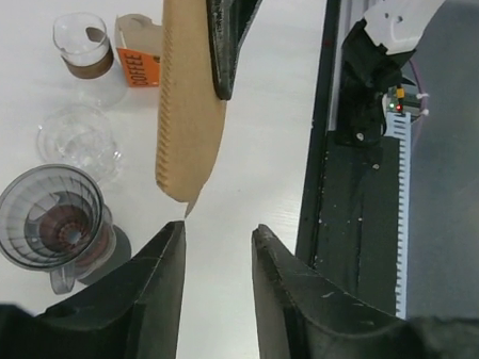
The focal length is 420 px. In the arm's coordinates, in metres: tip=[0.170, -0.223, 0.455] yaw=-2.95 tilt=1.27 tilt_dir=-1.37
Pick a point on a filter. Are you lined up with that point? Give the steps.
Filter: at (52, 221)
Where the gripper would land if lowered straight down: (226, 325)
Error right in the picture ≈ -0.185 m
Error up in the picture ≈ 0.095 m
Picture right, in the arm's axes = (cos(yaw), sin(yaw)) = (cos(-2.95), sin(-2.95)) = (-0.982, -0.190)
Picture up, in the arm's axes = (-sin(yaw), cos(yaw)) = (0.190, -0.982)
Move = error right × picture right + error up × picture up = -0.185 × (-0.982, -0.190) + 0.095 × (0.190, -0.982) = (0.200, -0.058) m
New position = tip + move = (0.170, -0.223) + (0.200, -0.058) = (0.370, -0.281) m
Distance to move = √(0.200² + (-0.058)²) = 0.208 m
Lined up (within 0.02 m)? 0.208 ≥ 0.02, so no
